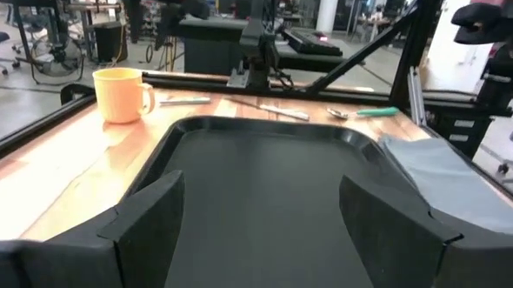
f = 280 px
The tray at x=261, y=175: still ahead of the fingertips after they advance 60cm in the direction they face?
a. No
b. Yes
a

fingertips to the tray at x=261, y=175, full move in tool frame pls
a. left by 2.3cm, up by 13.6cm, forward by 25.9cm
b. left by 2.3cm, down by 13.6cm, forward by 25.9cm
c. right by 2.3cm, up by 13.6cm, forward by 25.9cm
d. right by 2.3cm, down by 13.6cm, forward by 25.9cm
d

